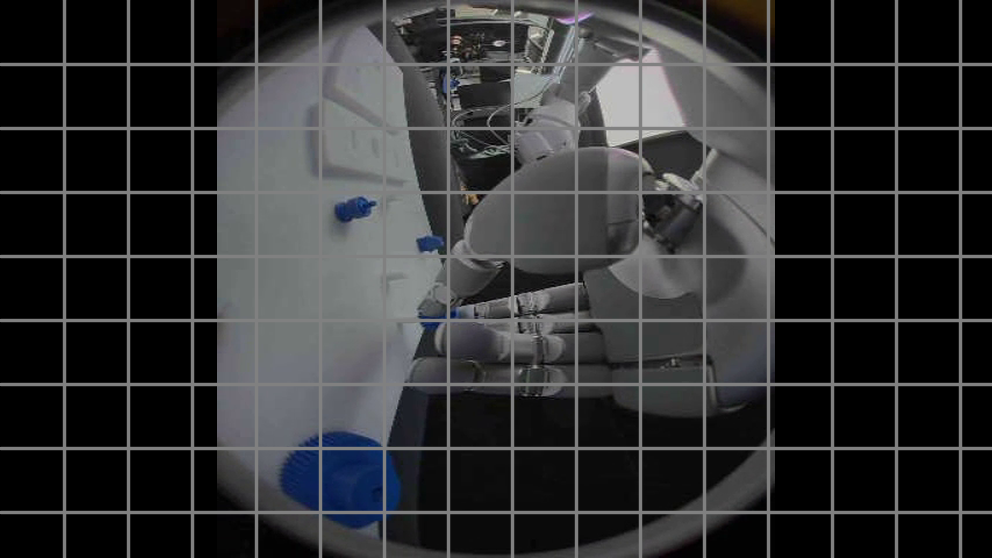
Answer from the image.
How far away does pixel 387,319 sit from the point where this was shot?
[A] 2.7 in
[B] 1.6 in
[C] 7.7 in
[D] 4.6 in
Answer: D
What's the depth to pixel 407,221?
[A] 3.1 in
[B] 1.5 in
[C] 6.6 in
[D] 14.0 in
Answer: C
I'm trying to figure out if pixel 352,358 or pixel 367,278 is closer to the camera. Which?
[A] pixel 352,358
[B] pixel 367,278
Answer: A
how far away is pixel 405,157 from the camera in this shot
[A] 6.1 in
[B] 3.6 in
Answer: A
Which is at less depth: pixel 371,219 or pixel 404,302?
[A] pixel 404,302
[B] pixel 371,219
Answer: B
